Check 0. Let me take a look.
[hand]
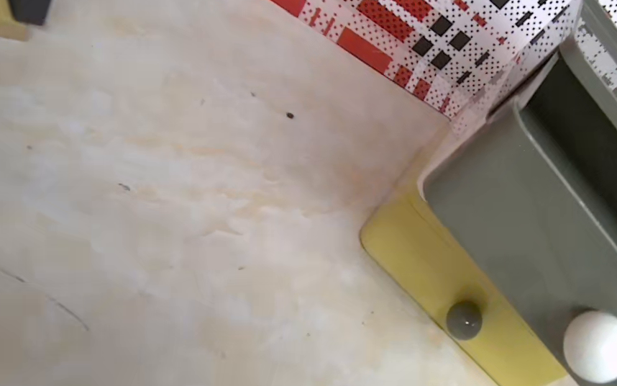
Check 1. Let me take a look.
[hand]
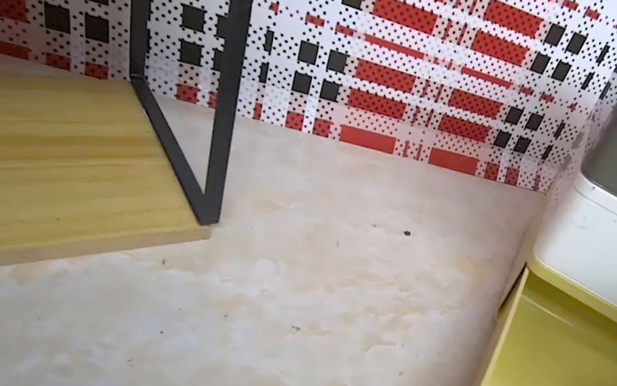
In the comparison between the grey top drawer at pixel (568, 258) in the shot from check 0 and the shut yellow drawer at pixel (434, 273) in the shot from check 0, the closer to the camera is the grey top drawer.
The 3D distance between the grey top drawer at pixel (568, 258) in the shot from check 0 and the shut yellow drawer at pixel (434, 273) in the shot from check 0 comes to 185mm.
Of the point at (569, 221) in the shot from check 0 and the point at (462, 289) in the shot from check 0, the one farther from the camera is the point at (462, 289) in the shot from check 0.
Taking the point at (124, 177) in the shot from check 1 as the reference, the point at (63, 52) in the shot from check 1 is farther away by 141mm.
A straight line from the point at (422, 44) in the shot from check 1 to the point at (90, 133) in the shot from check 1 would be 320mm long.
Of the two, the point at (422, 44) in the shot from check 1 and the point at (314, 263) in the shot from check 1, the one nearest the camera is the point at (314, 263) in the shot from check 1.
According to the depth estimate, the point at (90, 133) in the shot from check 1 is 444mm from the camera.
